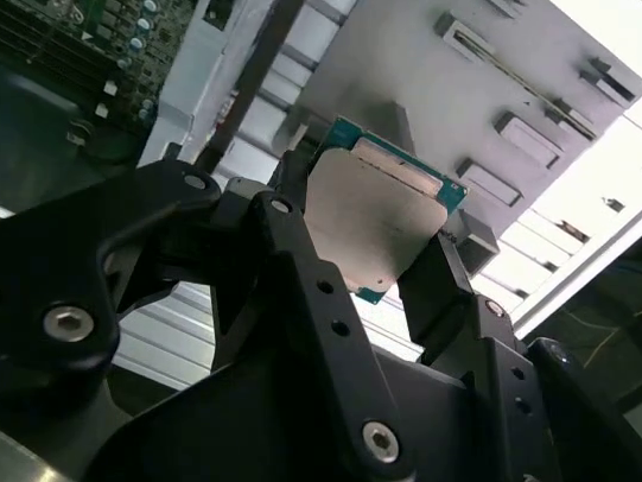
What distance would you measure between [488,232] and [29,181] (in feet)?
1.129

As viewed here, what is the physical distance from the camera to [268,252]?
0.095 metres

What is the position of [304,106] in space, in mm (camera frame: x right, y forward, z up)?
(-13, 371, 107)

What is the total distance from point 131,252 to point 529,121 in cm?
35.5

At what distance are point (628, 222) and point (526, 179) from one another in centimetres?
11.4

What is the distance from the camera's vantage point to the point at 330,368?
2.78 inches

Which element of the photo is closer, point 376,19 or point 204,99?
point 204,99

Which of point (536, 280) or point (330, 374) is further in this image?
point (536, 280)

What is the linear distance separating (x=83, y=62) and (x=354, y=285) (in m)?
0.306

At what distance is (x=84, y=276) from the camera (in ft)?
0.234

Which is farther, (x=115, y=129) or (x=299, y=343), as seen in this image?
(x=115, y=129)

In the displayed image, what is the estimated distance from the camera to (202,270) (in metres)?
0.109

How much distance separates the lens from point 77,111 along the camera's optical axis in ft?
1.208

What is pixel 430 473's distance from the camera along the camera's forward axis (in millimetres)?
72

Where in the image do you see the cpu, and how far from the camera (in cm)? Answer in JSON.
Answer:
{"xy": [375, 220], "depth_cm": 14.5}

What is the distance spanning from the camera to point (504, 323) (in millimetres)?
118

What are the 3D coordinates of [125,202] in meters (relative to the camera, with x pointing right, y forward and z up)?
(-0.038, 0.091, 0.007)

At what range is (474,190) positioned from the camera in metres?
0.398
